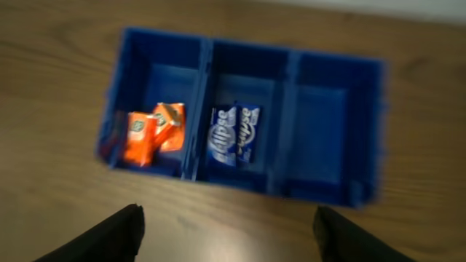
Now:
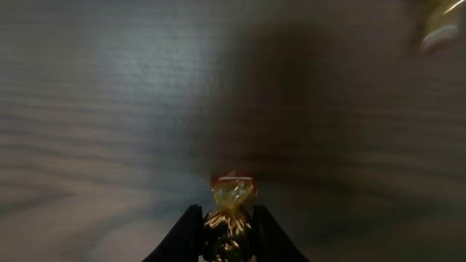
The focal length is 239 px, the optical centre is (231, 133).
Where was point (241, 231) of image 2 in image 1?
moved
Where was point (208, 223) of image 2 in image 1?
on the gripper
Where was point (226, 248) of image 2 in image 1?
moved
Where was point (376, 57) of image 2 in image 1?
out of view
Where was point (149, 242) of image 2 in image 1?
out of view
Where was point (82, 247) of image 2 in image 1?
out of view
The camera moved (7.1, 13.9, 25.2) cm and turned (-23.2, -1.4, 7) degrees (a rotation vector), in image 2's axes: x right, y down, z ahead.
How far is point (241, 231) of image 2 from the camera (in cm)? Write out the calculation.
In image 1: it moved, so can't triangulate
Depth ≈ 8.4 cm
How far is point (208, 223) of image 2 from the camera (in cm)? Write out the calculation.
In image 1: it moves with the camera, so can't triangulate
Depth ≈ 7.7 cm
